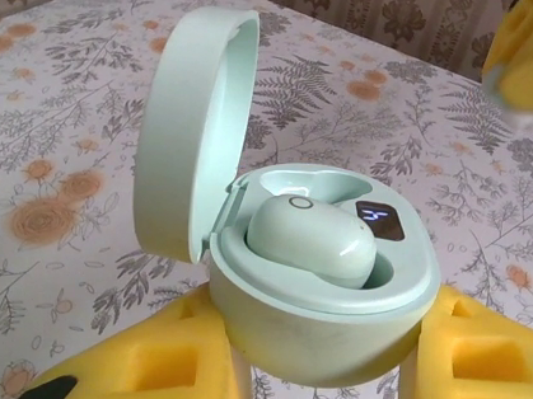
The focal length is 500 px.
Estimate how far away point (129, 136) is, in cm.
45.1
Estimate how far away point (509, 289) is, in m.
0.394
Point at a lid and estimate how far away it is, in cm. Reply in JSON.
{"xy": [200, 97], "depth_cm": 6.3}
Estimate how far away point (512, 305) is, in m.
0.382
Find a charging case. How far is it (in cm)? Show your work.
Pixel: (313, 332)
Endpoints: (155, 75), (391, 367)
Span in the image = sqrt((391 - 155)**2 + (367 - 75)**2) = 375 px
Actual span ~ 5.4 cm
Distance from the camera = focal length * actual span / span in the image = 500 * 5.4 / 375 = 7.2 cm
